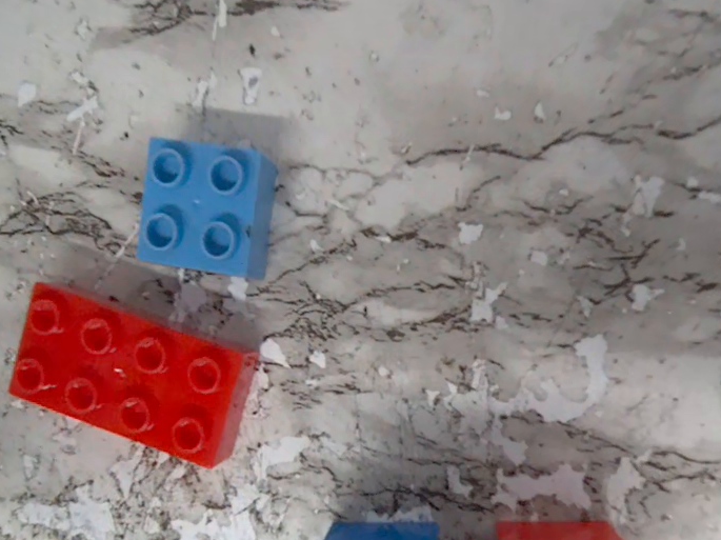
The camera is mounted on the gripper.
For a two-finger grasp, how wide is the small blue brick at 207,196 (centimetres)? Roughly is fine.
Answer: 4
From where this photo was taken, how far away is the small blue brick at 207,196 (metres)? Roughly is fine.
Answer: 0.19
